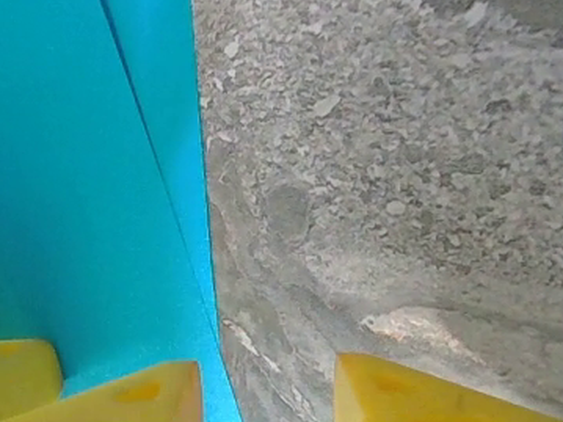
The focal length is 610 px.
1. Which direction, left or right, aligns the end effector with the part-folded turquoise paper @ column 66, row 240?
left
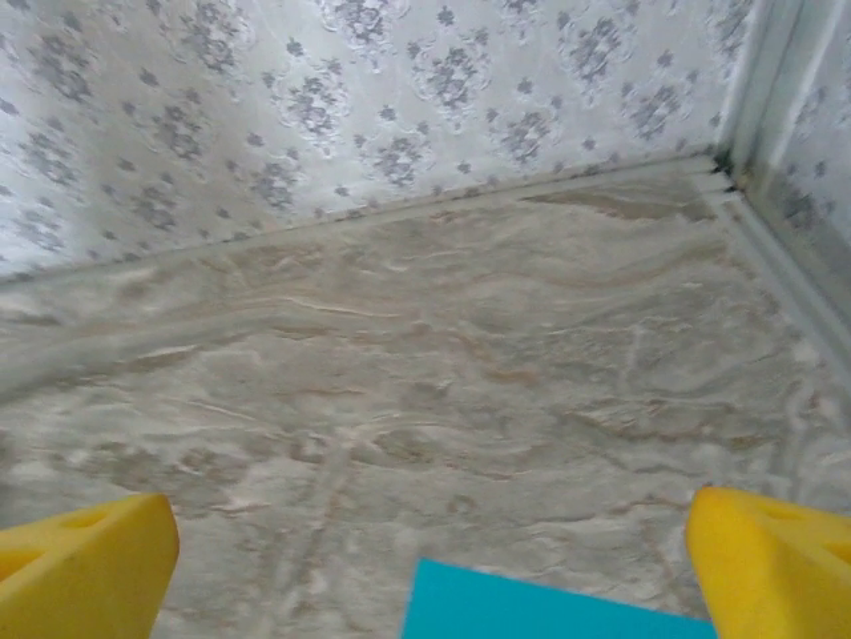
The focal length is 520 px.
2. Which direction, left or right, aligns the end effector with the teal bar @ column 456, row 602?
right
